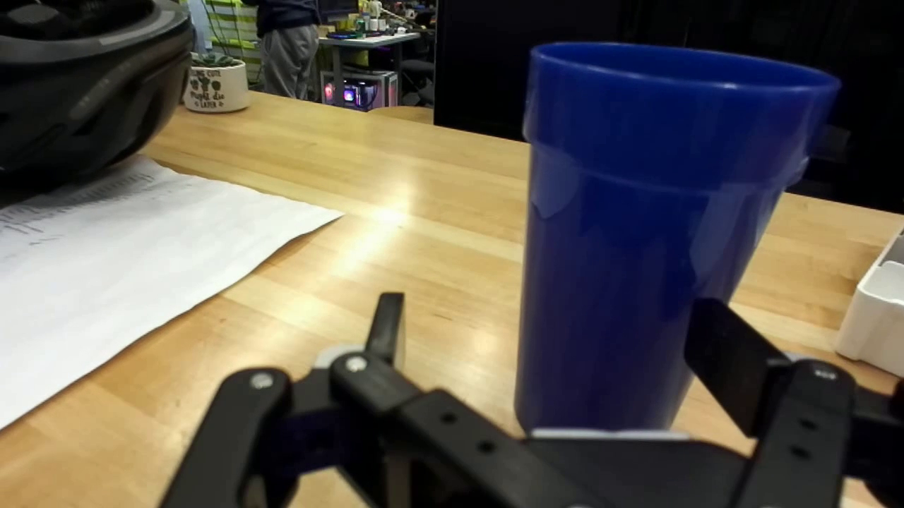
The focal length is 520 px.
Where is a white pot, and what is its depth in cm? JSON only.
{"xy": [217, 85], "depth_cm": 67.0}
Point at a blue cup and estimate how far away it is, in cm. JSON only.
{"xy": [669, 129], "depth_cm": 13.1}
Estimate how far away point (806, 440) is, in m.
0.086
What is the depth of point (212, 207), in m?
0.402
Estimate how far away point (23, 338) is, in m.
0.250
